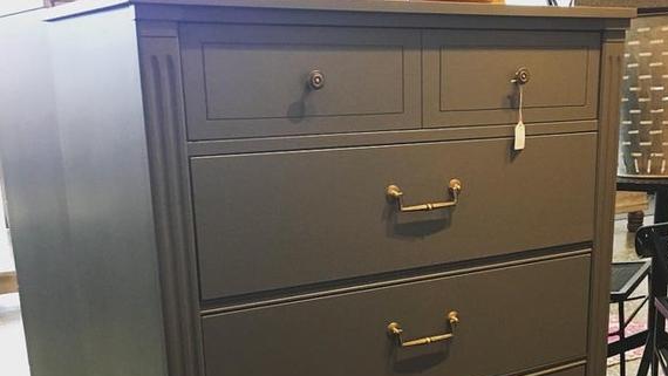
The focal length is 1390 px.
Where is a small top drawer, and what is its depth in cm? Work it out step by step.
Location: (298, 81)
Edges: (185, 81), (420, 81)
Span in the image = 420 − 185 = 235 px
Real span ≈ 41.0 cm
Distance = focal length × real span ÷ span in the image = 1390 × 41.0 ÷ 235 = 242.5 cm
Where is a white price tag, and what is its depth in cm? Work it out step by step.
Location: (520, 121)
Edges: (519, 151), (520, 82)
Span in the image = √((520 − 519)² + (151 − 82)²) = 69 px
Real span ≈ 13.5 cm
Distance = focal length × real span ÷ span in the image = 1390 × 13.5 ÷ 69 = 272.0 cm
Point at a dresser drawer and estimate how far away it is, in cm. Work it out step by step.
Location: (370, 225)
Edges: (198, 232), (592, 186)
Span in the image = √((592 − 198)² + (232 − 186)²) = 397 px
Real span ≈ 73.3 cm
Distance = focal length × real span ÷ span in the image = 1390 × 73.3 ÷ 397 = 256.6 cm
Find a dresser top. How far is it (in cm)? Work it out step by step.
Location: (327, 2)
Edges: (46, 12), (632, 12)
Span in the image = 632 − 46 = 586 px
Real span ≈ 101.1 cm
Distance = focal length × real span ÷ span in the image = 1390 × 101.1 ÷ 586 = 239.8 cm
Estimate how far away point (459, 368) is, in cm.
277.4
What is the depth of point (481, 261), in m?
2.74
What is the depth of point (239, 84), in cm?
237.4
